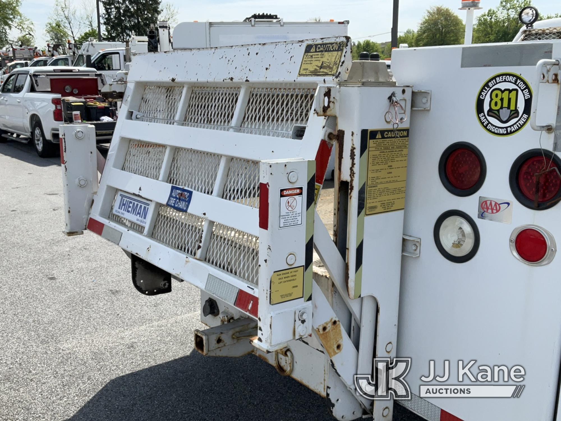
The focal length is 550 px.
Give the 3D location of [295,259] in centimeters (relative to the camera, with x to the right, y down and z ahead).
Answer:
(6, 19, 212)

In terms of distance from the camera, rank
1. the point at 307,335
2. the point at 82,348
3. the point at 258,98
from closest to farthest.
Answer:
the point at 307,335 → the point at 258,98 → the point at 82,348

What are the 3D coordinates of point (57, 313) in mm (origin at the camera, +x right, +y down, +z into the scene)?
(-1888, 871, 4691)

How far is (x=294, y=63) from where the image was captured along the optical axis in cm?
251

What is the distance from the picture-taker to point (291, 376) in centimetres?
283

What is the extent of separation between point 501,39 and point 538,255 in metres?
26.5

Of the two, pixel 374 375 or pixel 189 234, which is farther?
pixel 189 234

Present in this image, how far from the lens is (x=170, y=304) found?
4.91 metres

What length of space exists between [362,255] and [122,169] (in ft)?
6.84

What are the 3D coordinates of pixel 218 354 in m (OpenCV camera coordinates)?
(-0.34, 0.79, 3.02)

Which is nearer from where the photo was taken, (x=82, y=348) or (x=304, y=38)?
(x=82, y=348)

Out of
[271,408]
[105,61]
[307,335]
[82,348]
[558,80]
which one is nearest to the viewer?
[558,80]

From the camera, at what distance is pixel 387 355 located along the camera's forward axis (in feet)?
8.11

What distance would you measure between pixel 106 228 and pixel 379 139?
2.14 meters

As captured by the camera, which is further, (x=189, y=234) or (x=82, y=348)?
(x=82, y=348)

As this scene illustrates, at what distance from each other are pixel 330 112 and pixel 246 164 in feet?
2.27

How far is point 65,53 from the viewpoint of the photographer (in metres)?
30.4

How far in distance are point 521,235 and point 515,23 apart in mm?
32504

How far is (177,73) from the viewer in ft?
10.8

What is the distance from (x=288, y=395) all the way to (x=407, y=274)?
1520mm

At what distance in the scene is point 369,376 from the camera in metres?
2.47

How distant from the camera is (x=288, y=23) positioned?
8.05m

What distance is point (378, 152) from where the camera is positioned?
223cm
